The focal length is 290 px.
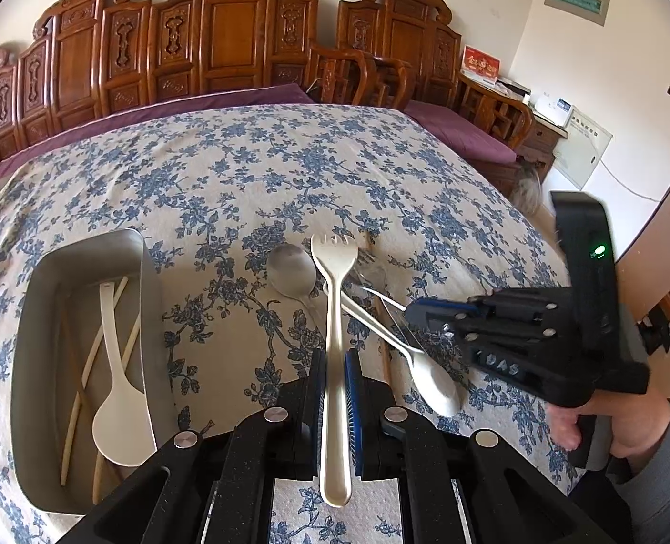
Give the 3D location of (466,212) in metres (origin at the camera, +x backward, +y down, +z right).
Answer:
(-0.389, -0.088, 0.190)

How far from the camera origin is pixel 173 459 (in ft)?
0.179

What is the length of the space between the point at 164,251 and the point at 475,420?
0.320 metres

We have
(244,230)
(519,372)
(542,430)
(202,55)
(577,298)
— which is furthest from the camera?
(202,55)

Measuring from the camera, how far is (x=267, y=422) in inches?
2.89

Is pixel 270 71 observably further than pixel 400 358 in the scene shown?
Yes

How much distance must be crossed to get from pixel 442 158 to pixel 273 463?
1.853 feet

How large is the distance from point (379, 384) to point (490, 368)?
0.286ft

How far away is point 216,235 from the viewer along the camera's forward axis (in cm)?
27.9

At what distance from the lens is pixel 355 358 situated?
111 mm

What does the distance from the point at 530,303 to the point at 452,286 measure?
0.109 m

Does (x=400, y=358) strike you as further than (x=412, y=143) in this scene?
No

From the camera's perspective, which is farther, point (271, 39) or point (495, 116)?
point (495, 116)

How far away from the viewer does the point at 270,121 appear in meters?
0.498

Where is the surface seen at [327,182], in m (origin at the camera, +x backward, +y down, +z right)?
(-0.371, -0.117, -0.010)

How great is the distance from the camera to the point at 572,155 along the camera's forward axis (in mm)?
1184

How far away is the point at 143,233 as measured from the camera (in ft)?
0.865

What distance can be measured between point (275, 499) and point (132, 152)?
52.0 cm

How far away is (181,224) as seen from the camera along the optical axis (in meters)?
0.282

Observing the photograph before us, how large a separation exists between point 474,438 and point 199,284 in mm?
236

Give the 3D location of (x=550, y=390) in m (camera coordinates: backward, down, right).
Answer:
(-0.110, 0.059, 0.110)

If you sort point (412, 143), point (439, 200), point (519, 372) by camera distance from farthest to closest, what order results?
point (412, 143) > point (439, 200) > point (519, 372)

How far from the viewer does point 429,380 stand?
197mm
